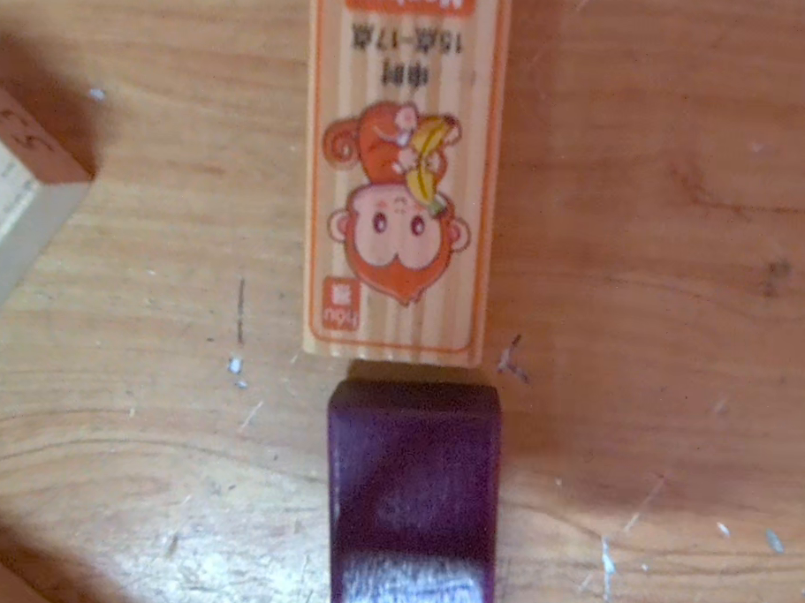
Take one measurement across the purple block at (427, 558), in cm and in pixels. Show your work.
Actual size ≈ 2.7 cm
Endpoints: (329, 555), (494, 561)
Size in the image = √((494 - 329)² + (561 - 555)²) = 165 px
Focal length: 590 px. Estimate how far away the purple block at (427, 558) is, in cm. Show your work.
Depth = focal length × actual size / size in the image = 590 × 2.7 / 165 = 9.7 cm
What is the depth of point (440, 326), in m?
0.09
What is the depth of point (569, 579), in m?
0.12
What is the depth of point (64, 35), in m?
0.10
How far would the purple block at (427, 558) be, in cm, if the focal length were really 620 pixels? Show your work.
Depth = focal length × actual size / size in the image = 620 × 2.7 / 165 = 10.1 cm
